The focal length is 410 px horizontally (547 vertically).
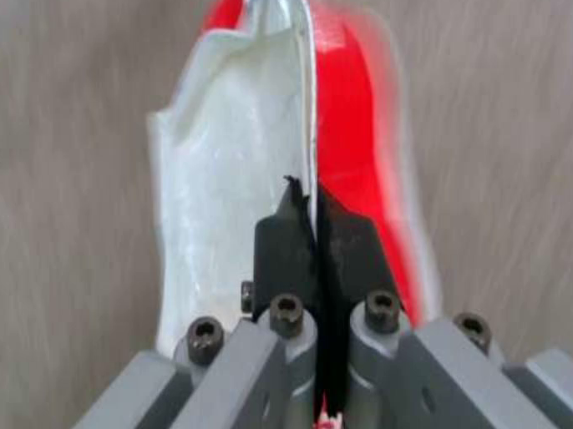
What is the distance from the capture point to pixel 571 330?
0.210 m

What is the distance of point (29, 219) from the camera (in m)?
0.276

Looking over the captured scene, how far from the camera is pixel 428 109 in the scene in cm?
26.9

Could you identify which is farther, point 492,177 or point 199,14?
point 199,14

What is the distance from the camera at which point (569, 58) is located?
0.272 meters

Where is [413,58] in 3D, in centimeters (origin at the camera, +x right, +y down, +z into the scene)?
(8.8, -8.2, 28.7)

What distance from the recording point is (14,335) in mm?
245

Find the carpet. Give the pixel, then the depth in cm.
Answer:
(61, 184), 28.5 cm

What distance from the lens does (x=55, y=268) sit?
0.259m

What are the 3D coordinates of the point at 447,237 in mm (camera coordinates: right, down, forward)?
(91, 10, 235)

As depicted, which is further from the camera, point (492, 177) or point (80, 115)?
point (80, 115)

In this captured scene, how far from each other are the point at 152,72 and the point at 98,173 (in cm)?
7.4

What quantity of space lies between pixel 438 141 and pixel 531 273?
3.06 inches

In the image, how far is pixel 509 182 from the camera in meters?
0.244

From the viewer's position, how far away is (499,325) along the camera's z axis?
0.213 metres

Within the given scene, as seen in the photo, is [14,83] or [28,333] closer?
[28,333]

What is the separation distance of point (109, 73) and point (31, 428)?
7.91 inches
